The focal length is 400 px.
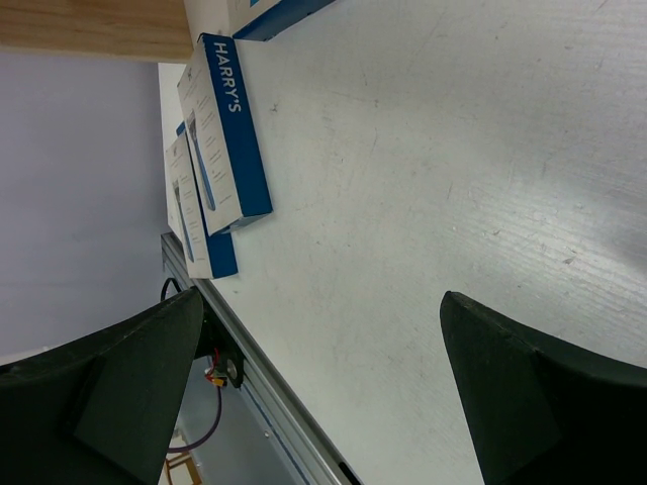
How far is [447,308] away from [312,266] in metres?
0.231

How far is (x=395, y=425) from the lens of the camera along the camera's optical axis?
0.990 ft

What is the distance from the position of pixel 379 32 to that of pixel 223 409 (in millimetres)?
633

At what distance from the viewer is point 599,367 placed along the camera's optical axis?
72 mm

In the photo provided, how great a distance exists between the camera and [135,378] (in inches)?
3.85

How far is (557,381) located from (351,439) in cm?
32.4

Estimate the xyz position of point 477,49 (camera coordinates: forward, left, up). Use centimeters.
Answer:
(19.7, -7.8, 9.6)

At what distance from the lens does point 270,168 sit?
0.395 meters

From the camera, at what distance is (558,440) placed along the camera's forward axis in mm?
72

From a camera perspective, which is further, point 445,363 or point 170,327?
point 445,363

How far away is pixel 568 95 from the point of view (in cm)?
16.7

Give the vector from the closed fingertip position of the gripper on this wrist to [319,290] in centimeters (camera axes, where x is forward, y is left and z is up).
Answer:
(20.9, -0.2, -2.6)

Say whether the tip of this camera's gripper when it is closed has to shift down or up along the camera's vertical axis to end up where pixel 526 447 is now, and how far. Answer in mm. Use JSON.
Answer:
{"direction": "down", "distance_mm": 25}

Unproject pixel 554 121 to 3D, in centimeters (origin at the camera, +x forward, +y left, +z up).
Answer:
(17.4, -10.3, 5.3)

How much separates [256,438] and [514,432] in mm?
550

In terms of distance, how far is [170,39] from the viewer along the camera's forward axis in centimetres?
49.5

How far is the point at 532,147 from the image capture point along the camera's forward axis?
184 mm

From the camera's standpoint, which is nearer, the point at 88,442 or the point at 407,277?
the point at 88,442

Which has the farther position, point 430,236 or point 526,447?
point 430,236

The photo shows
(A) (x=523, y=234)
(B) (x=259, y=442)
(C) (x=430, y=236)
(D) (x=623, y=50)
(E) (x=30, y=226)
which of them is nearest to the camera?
(D) (x=623, y=50)

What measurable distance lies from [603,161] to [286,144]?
0.836ft

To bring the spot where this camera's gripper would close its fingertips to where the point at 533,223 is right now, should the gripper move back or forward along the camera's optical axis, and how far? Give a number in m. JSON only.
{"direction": "forward", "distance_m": 0.040}

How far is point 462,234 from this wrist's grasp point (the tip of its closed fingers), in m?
0.113

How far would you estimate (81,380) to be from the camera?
7.7cm

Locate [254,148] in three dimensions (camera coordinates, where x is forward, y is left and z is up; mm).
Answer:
(402, 68, 94)

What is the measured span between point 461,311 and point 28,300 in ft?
2.754

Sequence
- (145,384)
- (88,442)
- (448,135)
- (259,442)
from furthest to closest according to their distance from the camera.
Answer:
(259,442) > (448,135) > (145,384) > (88,442)
